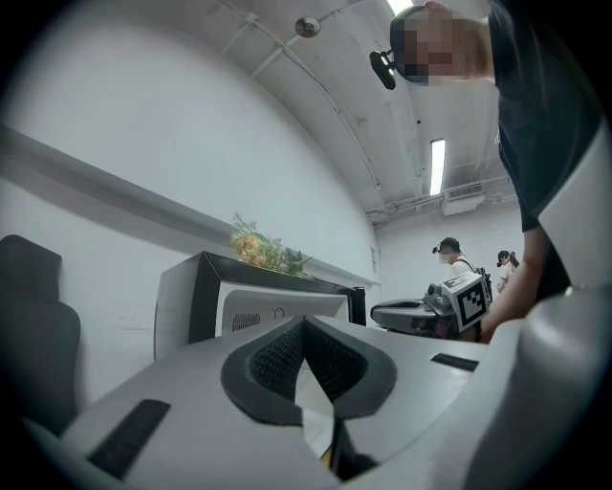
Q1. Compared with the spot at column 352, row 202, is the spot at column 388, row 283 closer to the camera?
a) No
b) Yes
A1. a) No

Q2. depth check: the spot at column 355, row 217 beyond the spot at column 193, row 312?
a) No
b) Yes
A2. b) Yes

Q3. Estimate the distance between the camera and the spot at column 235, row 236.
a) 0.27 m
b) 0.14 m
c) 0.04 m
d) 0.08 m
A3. a) 0.27 m

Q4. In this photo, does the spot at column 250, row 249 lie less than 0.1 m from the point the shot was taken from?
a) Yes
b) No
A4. b) No

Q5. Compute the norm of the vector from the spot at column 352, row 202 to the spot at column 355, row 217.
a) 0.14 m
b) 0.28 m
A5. b) 0.28 m

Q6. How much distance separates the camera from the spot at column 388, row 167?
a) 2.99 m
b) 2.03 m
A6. b) 2.03 m

